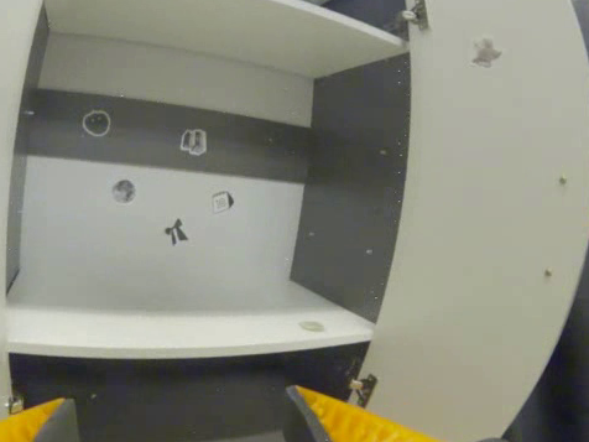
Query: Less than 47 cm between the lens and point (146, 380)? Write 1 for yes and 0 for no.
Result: 0
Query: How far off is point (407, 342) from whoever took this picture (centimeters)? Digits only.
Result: 49.5
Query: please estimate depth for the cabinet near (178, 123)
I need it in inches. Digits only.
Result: 24.5
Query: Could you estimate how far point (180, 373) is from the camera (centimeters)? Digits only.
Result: 66.7
